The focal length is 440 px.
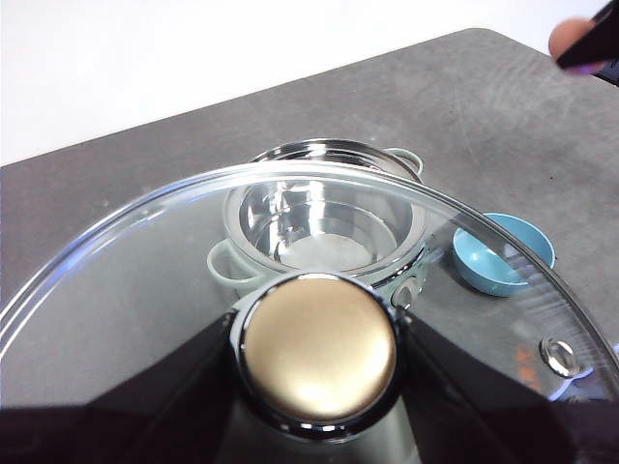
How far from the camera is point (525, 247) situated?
0.575ft

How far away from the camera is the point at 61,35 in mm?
707

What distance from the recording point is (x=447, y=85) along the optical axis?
3.106 feet

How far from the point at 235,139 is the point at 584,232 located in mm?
600

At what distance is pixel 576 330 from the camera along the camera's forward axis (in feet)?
0.52

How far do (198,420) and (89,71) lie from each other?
0.83 m

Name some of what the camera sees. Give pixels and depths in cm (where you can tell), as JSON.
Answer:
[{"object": "steamer", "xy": [325, 228]}, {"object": "glass lid", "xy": [146, 280]}, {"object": "plate", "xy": [504, 254], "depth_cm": 17.8}]

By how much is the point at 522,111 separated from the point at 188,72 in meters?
0.66

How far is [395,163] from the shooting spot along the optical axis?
1.778 feet

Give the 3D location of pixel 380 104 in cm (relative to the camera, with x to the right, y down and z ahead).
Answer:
(13.1, -26.2, 90.1)

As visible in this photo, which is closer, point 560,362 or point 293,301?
point 293,301

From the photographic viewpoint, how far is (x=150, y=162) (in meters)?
0.79

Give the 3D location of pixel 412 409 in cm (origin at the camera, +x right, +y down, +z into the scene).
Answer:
(2.3, 4.3, 10.8)

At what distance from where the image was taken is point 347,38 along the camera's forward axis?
0.99 meters

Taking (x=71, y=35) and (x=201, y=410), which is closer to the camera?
(x=201, y=410)

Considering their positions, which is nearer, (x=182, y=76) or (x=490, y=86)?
(x=182, y=76)

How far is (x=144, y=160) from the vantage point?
2.600ft

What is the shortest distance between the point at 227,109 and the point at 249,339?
0.87m
